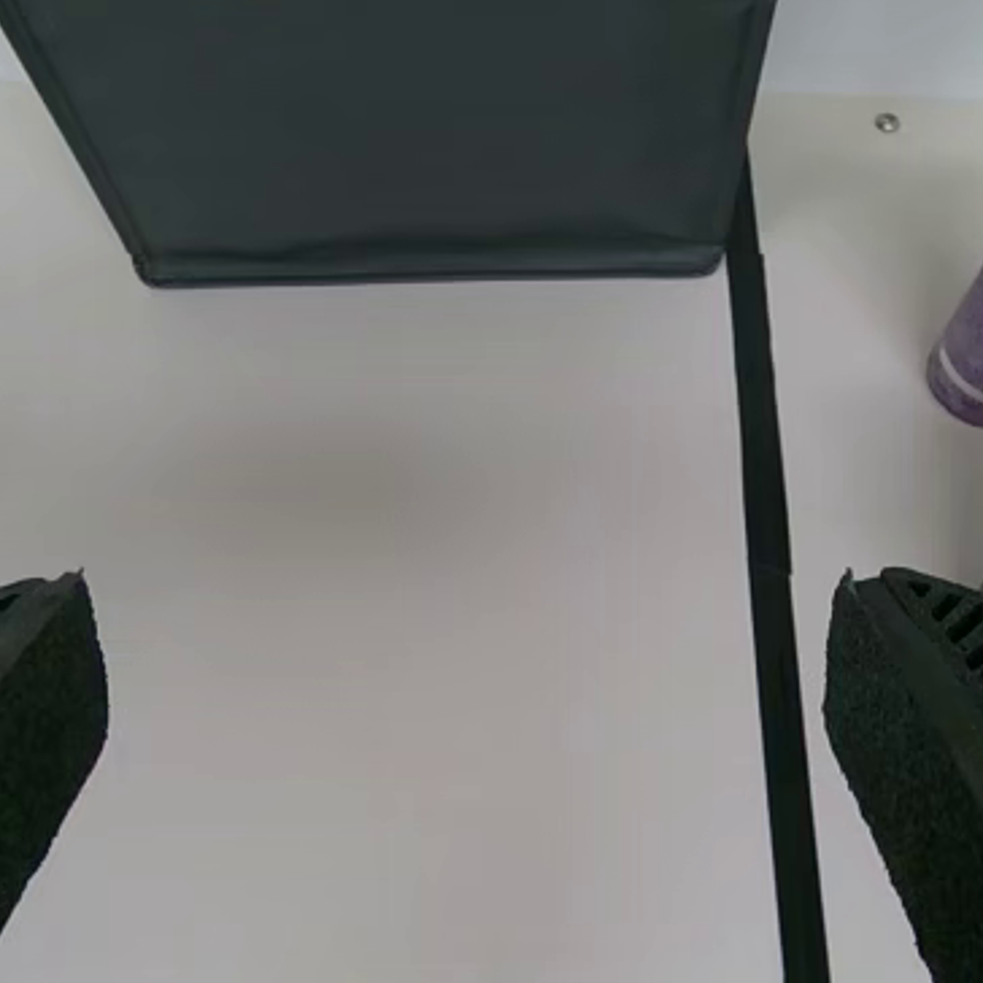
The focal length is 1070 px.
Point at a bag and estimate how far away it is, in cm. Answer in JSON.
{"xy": [303, 82], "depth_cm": 41.5}
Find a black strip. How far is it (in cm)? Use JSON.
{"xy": [760, 414], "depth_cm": 50.4}
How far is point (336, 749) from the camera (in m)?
0.433
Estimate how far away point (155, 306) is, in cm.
52.4
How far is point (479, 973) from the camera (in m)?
0.399
